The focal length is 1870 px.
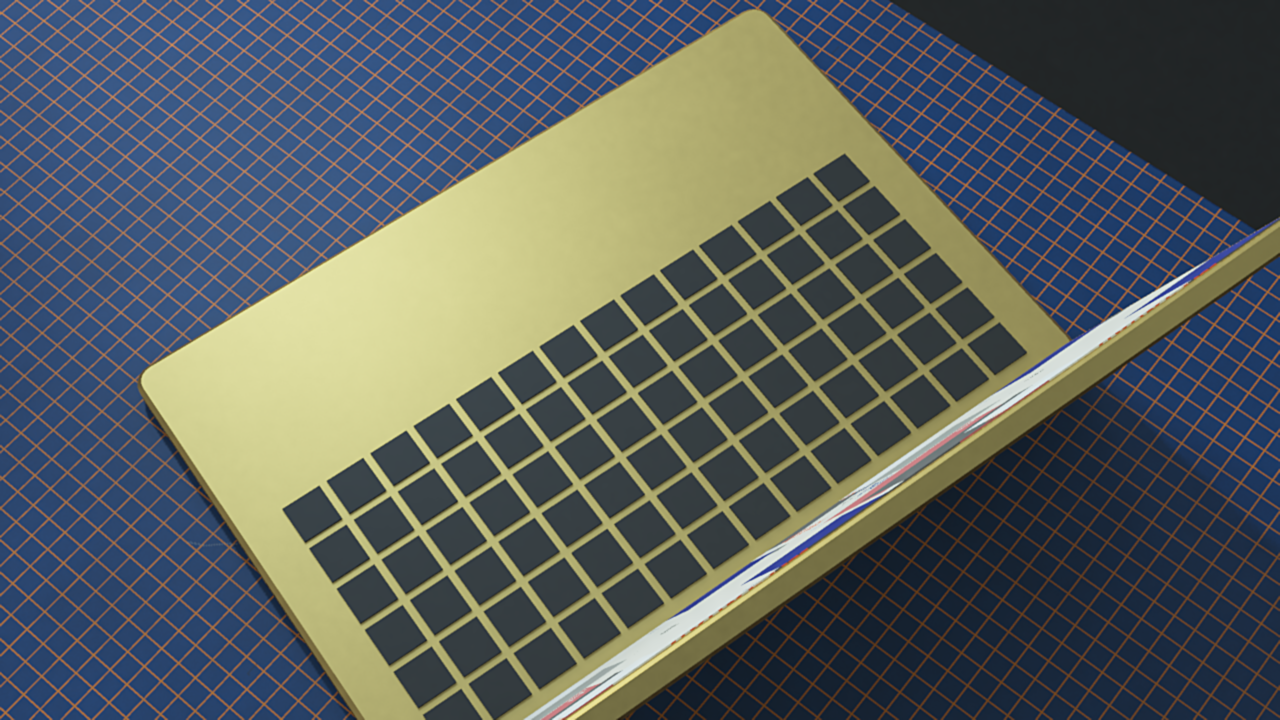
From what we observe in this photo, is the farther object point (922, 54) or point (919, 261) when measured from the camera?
point (922, 54)

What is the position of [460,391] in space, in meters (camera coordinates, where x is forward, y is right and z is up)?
(0.706, -0.068, -0.012)

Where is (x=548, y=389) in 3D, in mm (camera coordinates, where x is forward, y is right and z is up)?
(706, -35, -11)

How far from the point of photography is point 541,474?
0.689 m

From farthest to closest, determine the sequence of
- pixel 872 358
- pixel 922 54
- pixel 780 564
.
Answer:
1. pixel 922 54
2. pixel 872 358
3. pixel 780 564

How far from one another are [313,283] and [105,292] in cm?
8.5

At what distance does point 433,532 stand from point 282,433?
0.233ft

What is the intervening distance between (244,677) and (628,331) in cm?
19.1

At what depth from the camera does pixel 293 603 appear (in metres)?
0.668

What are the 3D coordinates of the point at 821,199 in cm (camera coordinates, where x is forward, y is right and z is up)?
(74.2, 7.2, 6.4)

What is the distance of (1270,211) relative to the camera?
1.568 m

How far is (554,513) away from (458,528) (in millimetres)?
35

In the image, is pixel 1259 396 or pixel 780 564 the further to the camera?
pixel 1259 396

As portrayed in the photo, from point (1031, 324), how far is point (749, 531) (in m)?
0.140

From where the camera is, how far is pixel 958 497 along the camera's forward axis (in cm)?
69.8

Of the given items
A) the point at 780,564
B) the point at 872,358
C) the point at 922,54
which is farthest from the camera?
the point at 922,54

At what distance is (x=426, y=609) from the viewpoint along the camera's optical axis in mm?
666

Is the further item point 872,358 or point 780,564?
point 872,358

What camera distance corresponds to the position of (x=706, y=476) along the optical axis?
68.8 centimetres

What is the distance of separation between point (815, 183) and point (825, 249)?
3.1cm

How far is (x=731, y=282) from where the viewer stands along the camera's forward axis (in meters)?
0.725

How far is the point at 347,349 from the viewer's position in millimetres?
714

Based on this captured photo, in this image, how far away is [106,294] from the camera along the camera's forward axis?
739mm
